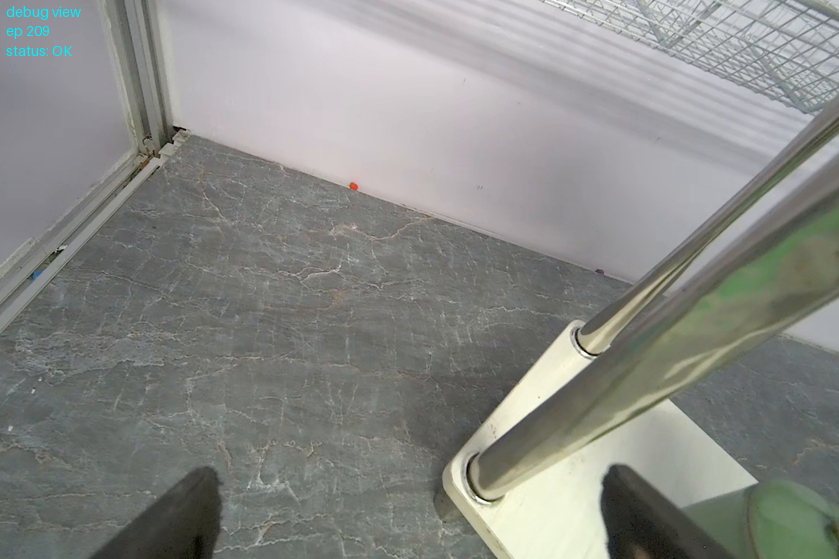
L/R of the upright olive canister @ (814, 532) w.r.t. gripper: right
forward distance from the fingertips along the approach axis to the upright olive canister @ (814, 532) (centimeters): 4.8
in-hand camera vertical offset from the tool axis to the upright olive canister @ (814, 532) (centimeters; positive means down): 9.9
